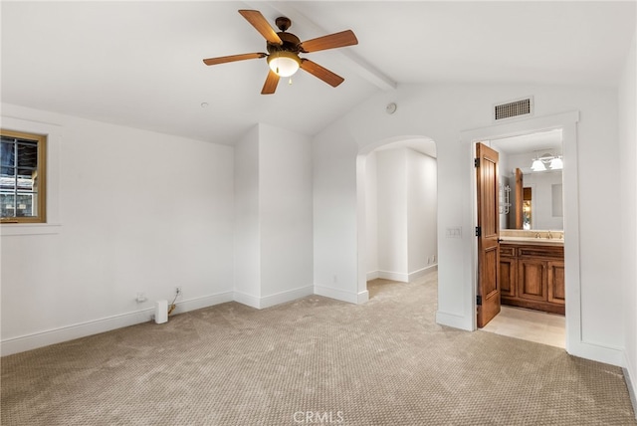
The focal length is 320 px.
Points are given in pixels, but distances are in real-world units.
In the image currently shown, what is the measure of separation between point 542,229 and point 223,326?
490cm

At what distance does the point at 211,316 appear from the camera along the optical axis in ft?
13.6

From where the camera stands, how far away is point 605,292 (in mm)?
2783

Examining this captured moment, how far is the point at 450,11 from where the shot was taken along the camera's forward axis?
213 centimetres

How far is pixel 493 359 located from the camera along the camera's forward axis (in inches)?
112

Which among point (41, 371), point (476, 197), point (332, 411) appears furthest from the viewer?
point (476, 197)

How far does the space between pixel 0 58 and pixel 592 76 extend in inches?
192

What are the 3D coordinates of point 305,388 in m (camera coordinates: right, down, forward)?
(-0.10, 1.34, 2.41)

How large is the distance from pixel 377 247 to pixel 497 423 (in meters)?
4.58

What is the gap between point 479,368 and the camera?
2689 mm

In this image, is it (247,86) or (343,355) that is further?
(247,86)

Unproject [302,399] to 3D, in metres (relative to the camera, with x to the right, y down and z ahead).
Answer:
(-0.12, 1.34, 2.27)

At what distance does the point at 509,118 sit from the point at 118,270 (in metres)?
4.71

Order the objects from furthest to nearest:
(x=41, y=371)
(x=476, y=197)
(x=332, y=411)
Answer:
1. (x=476, y=197)
2. (x=41, y=371)
3. (x=332, y=411)

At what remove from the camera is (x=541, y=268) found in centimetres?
418

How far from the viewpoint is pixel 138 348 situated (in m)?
3.15

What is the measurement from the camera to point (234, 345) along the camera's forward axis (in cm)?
320

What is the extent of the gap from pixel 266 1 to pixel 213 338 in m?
3.19

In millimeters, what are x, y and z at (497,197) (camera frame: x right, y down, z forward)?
(2328, -201, 4113)

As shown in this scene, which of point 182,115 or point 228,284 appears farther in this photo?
point 228,284

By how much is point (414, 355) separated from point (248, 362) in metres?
1.53

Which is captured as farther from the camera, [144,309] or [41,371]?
[144,309]

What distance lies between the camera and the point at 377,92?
4.31m
